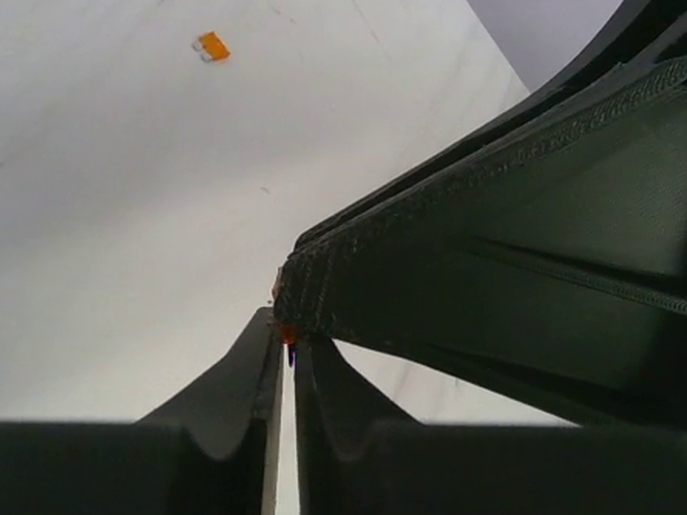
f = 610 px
1. Going by depth from the camera, is point (209, 154) the nearer one relative to point (287, 511)?
no
2. Going by depth from the camera, is point (558, 384) the nearer one relative to point (40, 350)?
yes
3. Going by depth from the camera, is point (79, 296) the nearer one relative to point (579, 375)?
no
4. I'd like the distance from the camera to point (539, 387). Give it in mm.
about 107 millimetres
5. From point (209, 154), how far is point (579, 375)? Give it in mm.
about 261 millimetres
